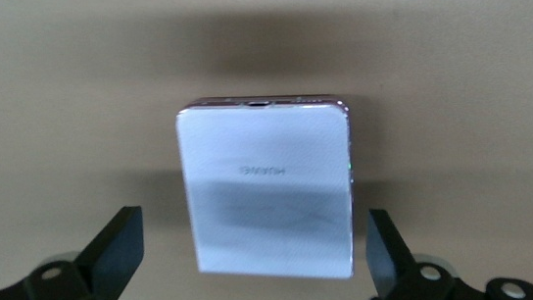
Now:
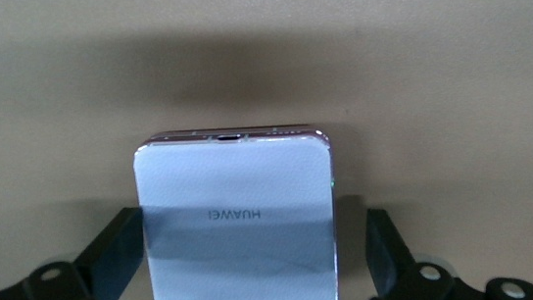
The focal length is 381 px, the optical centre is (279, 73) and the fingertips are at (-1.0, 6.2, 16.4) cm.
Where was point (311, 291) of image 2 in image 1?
[329, 246]
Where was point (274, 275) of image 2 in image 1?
[296, 226]
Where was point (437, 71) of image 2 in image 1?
[469, 52]
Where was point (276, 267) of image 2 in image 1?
[298, 217]
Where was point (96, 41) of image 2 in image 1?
[162, 13]
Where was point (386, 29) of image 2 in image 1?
[422, 12]
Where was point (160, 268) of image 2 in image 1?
[199, 216]
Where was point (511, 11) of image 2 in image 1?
out of view
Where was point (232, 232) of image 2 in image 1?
[259, 186]
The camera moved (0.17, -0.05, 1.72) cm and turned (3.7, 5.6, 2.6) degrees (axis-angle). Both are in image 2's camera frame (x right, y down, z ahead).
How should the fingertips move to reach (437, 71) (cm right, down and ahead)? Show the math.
Match in image 1: (469, 52)
Lens distortion: small
With the camera's turn undone = (469, 52) rotated by (-3.7, -5.6, -2.6) degrees = (424, 70)
Disparity in x = 424 - 437 = -13 px
Pixels from centre = 424 - 279 = 145 px
Depth = (focal length * move right - pixels from centre * move ahead) / disparity = (381 * 0.17 - 145 * 1.72) / (-13) = (64.77 - 249.4) / (-13) = -184.63 / (-13) = 14.2 cm
Right of the camera = (x - centre x) * depth / focal length = (437 - 279) * 14.2 / 381 = 5.9 cm
Down from the camera = (y - centre y) * depth / focal length = (71 - 73) * 14.2 / 381 = -0.1 cm
From the fingertips = (right, down, depth) - fingertips = (5.9, -0.1, 14.2) - (-1.0, 6.2, 16.4) = (6.9, -6.3, -2.2) cm
Is that point where the fingertips would close? no
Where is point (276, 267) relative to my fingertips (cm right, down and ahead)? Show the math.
Match in image 1: (298, 217)
Lens distortion: small
With the camera's turn undone = (298, 217) rotated by (-3.7, -5.6, -2.6) degrees = (268, 246)
Disparity in y = 246 - 267 = -21 px
Pixels from centre = 246 - 73 = 173 px
Depth = (focal length * move down - pixels from centre * move ahead) / disparity = (381 * (-0.05) - 173 * 1.72) / (-21) = (-19.05 - 297.56) / (-21) = -316.61 / (-21) = 15.1 cm
Right of the camera = (x - centre x) * depth / focal length = (276 - 279) * 15.1 / 381 = -0.1 cm
Down from the camera = (y - centre y) * depth / focal length = (267 - 73) * 15.1 / 381 = 7.7 cm
From the fingertips = (right, down, depth) - fingertips = (-0.1, 7.7, 15.1) - (-1.0, 6.2, 16.4) = (0.9, 1.5, -1.3) cm
Is that point where the fingertips would close? maybe
